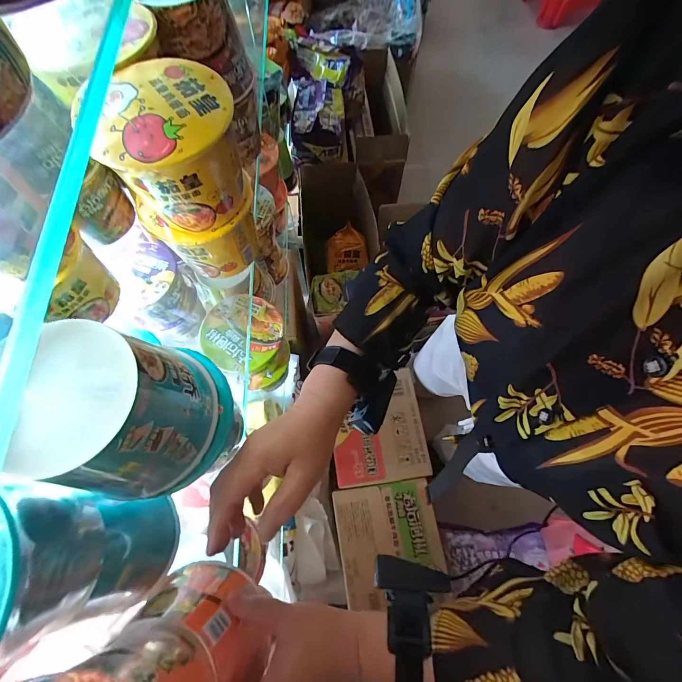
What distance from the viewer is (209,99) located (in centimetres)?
31.3

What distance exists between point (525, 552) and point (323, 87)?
1.44 metres

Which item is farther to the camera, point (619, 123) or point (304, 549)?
point (304, 549)

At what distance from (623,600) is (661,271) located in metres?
0.25

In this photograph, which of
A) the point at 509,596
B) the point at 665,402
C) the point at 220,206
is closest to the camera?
the point at 665,402

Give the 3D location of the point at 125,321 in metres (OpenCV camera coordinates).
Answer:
(-0.401, -0.037, 0.648)

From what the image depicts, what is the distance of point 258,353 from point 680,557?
0.50 metres

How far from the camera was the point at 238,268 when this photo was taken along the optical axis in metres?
0.49

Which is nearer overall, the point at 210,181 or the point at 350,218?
the point at 210,181

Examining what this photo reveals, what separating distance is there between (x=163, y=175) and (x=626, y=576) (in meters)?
0.47

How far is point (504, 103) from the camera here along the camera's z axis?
1869 mm

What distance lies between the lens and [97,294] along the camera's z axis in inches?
17.03

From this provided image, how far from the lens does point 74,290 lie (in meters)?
0.40

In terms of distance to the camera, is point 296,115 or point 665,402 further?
point 296,115

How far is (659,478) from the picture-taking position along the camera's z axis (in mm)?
207

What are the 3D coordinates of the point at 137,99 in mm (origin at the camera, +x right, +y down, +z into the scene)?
(-181, -214, 309)

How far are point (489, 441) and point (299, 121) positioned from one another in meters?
1.01

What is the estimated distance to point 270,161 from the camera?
734mm

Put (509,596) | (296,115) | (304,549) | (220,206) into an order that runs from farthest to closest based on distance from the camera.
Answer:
(296,115)
(304,549)
(220,206)
(509,596)

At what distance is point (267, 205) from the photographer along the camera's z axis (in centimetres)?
67.6

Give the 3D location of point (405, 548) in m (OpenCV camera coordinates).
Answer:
(0.141, 0.458, 0.764)

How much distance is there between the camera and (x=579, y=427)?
0.812 ft

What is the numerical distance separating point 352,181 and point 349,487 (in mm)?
840
